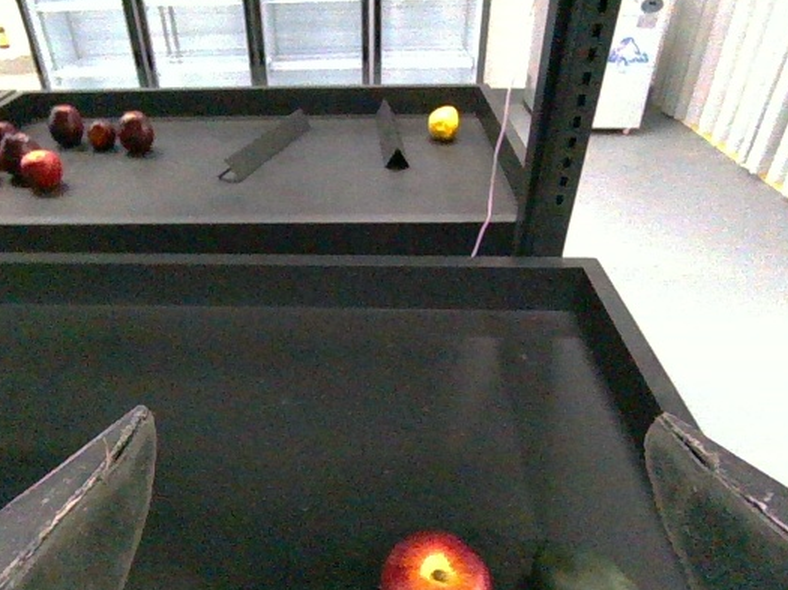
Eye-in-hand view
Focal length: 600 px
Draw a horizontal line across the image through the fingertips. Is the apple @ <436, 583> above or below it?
below
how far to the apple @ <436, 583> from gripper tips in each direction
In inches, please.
2.0 inches to the right, 12.7 inches down, 7.6 inches forward
